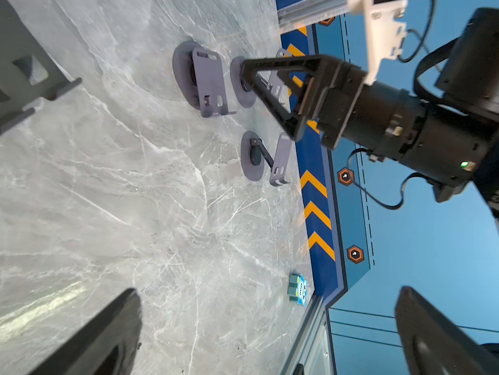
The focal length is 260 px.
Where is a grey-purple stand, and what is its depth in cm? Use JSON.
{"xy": [196, 62], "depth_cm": 32.1}
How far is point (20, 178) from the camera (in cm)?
17.7
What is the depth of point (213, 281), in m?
0.339
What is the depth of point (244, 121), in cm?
45.1
